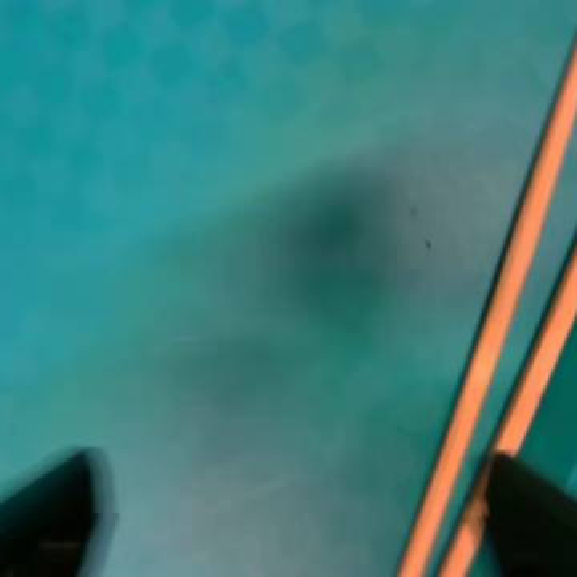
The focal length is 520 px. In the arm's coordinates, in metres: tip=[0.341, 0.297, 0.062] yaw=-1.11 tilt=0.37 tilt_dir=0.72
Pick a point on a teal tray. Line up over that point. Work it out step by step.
Teal tray: at (146, 207)
Going straight down, the gripper lands at: (312, 385)
Offset right in the picture ≈ -0.052 m
Offset up in the picture ≈ 0.055 m
Picture right, in the arm's axes = (cos(yaw), sin(yaw)) = (cos(-1.11), sin(-1.11)) = (0.445, -0.896)
Picture up, in the arm's axes = (-sin(yaw), cos(yaw)) = (0.896, 0.445)
Move = offset right · picture right + offset up · picture up = -0.052 · (0.445, -0.896) + 0.055 · (0.896, 0.445) = (0.026, 0.071) m
Goal = tip + move = (0.341, 0.297) + (0.026, 0.071) = (0.367, 0.368) m
Length of the move = √(0.026² + 0.071²) = 0.076 m
Lined up already (within 0.02 m)? 0.076 ≥ 0.02, so no
